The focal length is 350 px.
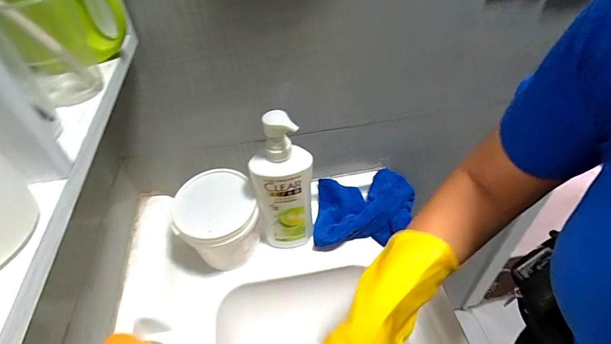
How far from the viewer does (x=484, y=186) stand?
35.0 centimetres

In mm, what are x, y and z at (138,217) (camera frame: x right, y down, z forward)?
(-282, 77, 575)

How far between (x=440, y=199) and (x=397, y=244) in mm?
65

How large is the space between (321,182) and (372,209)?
11.0 cm

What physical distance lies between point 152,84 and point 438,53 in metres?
0.412

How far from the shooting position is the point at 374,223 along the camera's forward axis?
59.0 centimetres

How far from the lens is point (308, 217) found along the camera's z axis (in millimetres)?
561

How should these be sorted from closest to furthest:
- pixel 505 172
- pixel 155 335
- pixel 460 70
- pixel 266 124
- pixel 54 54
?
1. pixel 54 54
2. pixel 505 172
3. pixel 266 124
4. pixel 155 335
5. pixel 460 70

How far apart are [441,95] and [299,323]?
1.436ft

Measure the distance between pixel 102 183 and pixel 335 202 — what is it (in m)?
0.394

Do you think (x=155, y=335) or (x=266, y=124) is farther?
(x=155, y=335)

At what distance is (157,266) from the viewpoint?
538 mm

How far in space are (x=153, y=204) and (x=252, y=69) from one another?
29.4 centimetres

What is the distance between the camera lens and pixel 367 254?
58.4 centimetres

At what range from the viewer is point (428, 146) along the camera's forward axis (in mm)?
641

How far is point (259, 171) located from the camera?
0.471 meters

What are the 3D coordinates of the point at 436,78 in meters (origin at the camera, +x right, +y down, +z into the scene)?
(0.201, -0.144, 0.549)

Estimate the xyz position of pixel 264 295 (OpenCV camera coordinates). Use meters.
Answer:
(-0.067, 0.199, 0.563)

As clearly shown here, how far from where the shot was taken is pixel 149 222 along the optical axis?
0.579 m

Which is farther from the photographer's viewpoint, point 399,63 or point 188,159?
point 188,159

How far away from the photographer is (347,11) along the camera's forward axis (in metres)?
0.464

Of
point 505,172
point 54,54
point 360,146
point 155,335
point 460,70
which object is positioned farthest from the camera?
point 360,146
